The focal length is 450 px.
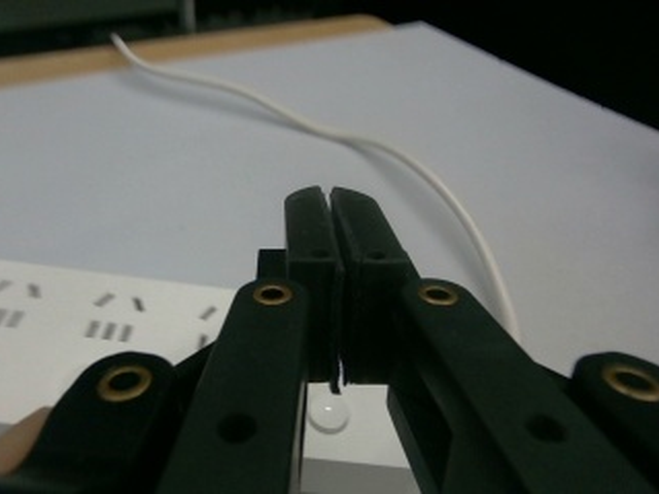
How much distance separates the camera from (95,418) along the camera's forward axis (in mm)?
53

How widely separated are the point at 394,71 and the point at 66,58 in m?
0.332

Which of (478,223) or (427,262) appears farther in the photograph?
(478,223)

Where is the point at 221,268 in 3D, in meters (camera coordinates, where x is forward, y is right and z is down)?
(0.240, -0.059, 0.012)

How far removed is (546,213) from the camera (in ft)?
1.082

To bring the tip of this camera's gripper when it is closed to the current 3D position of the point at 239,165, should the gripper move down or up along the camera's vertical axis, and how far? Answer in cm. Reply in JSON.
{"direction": "up", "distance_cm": 6.0}

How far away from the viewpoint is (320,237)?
0.090 meters

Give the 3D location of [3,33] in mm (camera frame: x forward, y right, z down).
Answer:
(1489, -1157, -757)

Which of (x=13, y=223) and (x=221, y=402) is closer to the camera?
(x=221, y=402)

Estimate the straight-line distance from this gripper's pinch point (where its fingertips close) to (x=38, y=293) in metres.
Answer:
0.136

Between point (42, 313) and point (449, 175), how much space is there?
28.2 centimetres

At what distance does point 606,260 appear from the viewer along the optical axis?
0.983ft

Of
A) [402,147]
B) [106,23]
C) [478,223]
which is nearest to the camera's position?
[478,223]

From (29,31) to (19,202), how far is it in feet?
5.766

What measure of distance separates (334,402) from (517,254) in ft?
0.593

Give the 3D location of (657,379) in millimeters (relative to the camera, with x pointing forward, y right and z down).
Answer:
(64, 44, 18)

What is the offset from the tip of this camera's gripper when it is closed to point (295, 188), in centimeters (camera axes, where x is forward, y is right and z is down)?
(19.2, -2.5, -4.2)

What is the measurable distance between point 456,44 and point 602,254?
15.05 inches

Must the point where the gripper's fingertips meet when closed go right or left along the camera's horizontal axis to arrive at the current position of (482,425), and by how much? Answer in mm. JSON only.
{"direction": "right", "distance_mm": 17}

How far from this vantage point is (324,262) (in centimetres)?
8.2

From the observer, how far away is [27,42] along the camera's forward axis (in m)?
1.558

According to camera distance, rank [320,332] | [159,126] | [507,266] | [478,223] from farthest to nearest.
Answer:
[159,126], [478,223], [507,266], [320,332]

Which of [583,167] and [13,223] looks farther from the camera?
[583,167]

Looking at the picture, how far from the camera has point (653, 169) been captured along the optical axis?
405mm

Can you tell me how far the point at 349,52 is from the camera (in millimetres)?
501

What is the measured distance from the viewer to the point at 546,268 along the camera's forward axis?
0.934 ft

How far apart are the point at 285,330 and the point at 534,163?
36.6 cm
